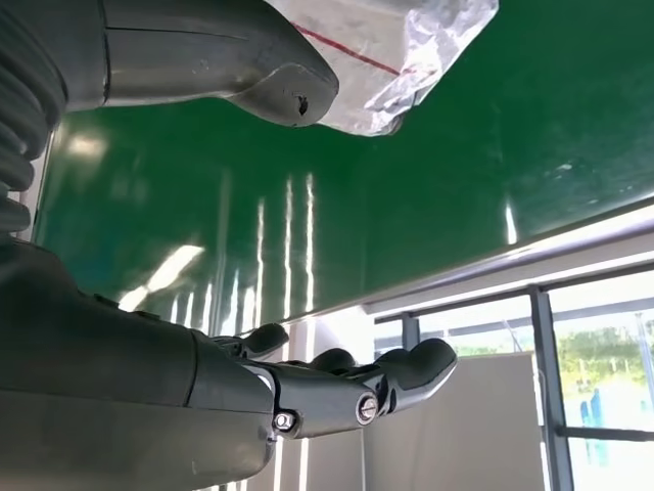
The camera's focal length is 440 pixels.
<question>Guess how far point (555, 329) is from the lens.</question>
<answer>approximately 9.9 ft</answer>
<question>Depth of point (632, 467) from the viewer?</question>
<answer>approximately 8.4 ft</answer>
<question>Give the depth of point (548, 341) relative to the camera.</question>
<answer>approximately 9.9 ft</answer>
<question>Could you work out the distance between point (634, 283) and point (555, 329)?</question>
<answer>approximately 1.9 ft</answer>
<question>Distance, point (411, 338) to point (568, 469)?</question>
<answer>approximately 4.9 ft</answer>
